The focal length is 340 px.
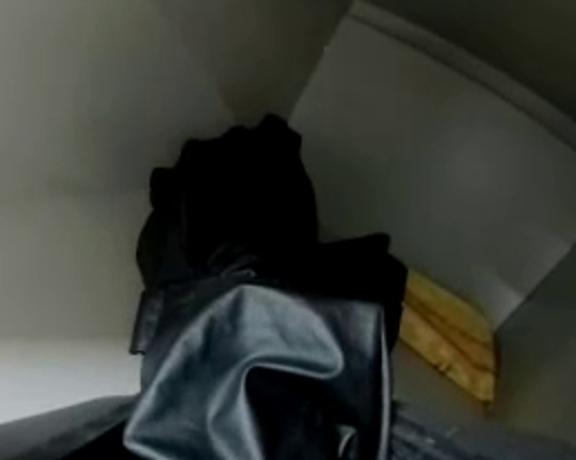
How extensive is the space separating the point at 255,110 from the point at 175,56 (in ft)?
0.33

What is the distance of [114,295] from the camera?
0.14m

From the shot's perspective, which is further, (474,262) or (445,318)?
(474,262)

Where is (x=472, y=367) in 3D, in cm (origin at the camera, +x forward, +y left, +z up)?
(21.9, -13.2, -9.7)

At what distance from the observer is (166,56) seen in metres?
0.17

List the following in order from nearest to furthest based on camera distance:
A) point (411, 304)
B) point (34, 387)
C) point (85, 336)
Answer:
point (34, 387) < point (85, 336) < point (411, 304)

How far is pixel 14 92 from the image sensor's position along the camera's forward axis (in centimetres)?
11.6

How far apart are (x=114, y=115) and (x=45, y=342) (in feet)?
0.41

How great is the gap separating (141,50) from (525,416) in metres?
0.30

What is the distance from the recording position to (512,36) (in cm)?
19.6

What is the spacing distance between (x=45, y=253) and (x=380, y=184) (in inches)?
10.42

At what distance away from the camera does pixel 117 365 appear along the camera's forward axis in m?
0.11

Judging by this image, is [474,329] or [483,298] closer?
[474,329]

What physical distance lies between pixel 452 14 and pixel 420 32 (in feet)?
0.17

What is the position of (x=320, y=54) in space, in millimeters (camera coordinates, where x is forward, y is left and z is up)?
(298, -33, 165)

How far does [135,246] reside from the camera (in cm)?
16.8

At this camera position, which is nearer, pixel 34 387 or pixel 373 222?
pixel 34 387

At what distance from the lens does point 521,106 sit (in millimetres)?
245

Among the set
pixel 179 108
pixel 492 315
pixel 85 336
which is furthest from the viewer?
pixel 492 315

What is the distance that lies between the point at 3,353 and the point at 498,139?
0.34 metres

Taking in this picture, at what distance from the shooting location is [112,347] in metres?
0.12

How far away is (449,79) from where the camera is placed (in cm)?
26.4

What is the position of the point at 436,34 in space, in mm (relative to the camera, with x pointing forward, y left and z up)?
(261, -132, 168)
